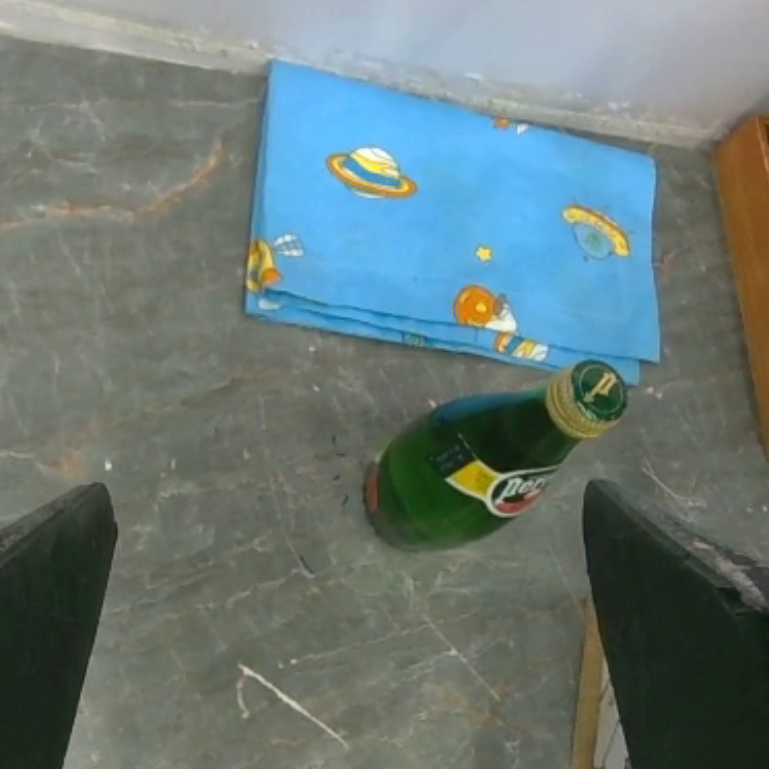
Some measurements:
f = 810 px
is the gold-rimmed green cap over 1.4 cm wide Yep.
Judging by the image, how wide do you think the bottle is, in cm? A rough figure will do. 5 cm.
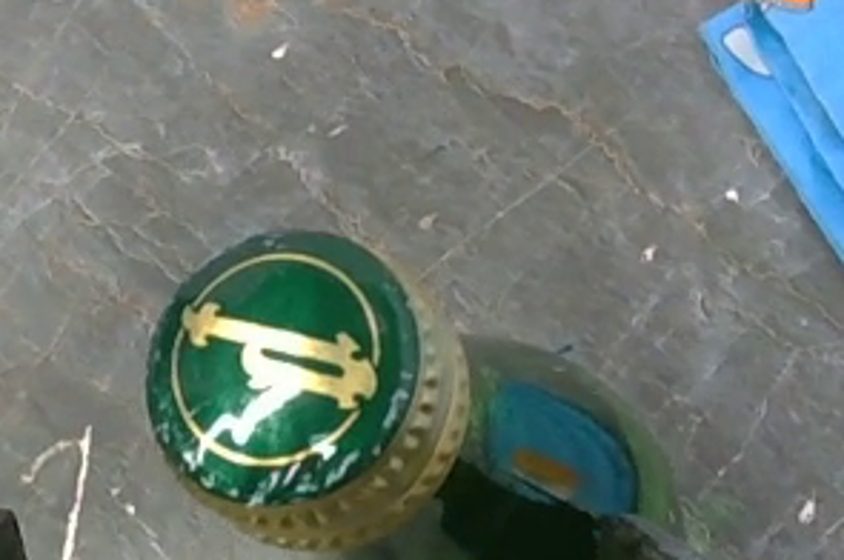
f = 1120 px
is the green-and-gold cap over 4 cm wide Nope.
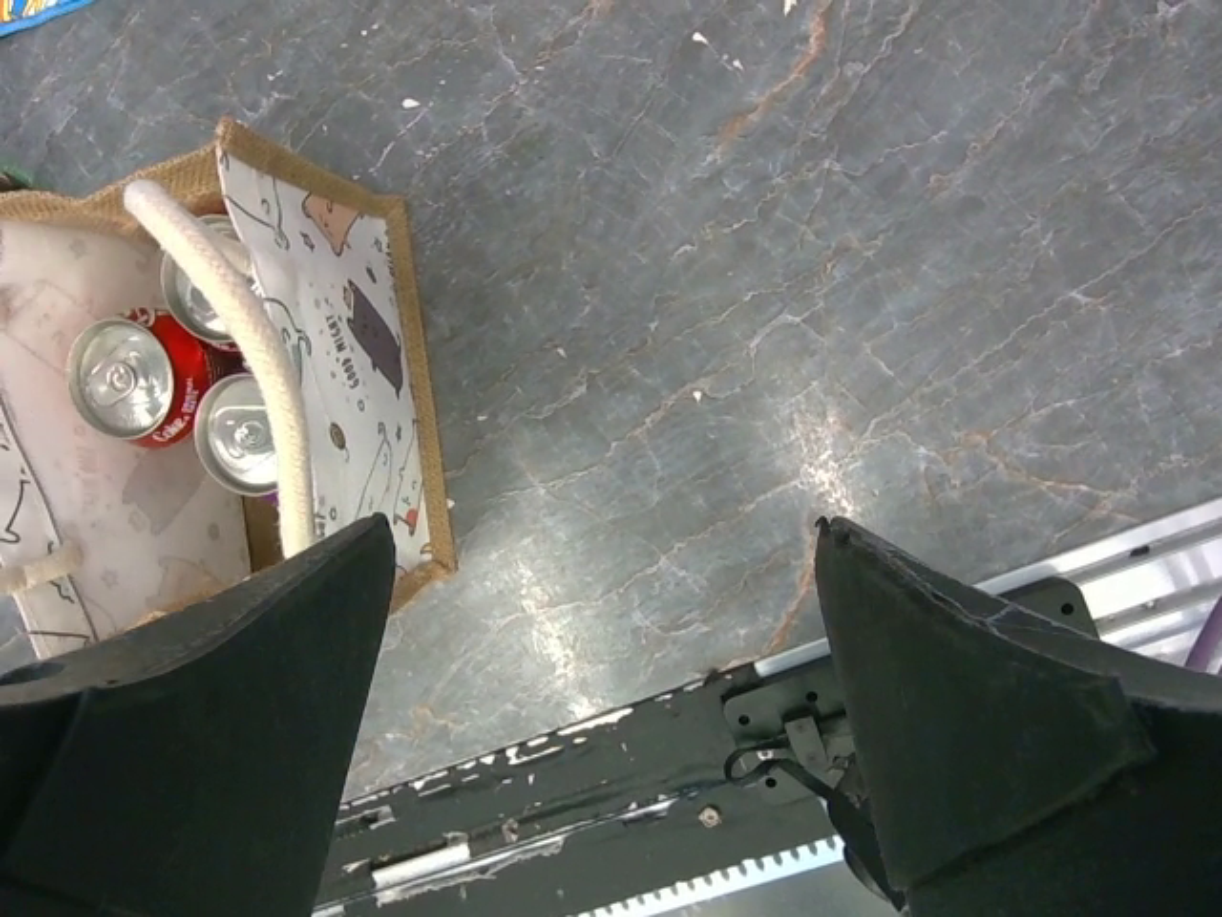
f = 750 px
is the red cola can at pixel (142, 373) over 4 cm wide Yep.
